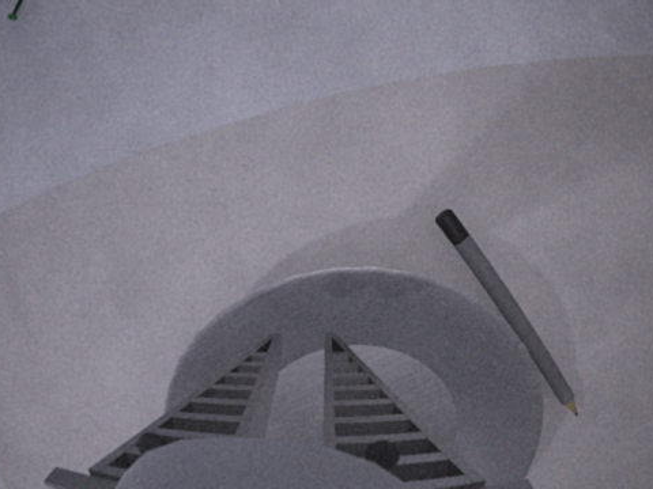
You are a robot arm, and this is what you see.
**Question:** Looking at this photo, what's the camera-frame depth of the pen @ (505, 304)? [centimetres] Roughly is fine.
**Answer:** 17 cm

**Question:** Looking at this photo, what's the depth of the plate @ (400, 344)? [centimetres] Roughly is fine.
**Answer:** 18 cm

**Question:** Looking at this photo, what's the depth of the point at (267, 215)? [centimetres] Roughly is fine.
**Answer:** 18 cm

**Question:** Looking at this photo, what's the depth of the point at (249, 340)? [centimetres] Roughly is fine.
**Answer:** 17 cm

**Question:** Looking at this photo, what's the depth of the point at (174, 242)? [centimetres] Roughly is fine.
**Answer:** 18 cm

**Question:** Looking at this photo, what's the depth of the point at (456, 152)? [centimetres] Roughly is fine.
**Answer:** 17 cm

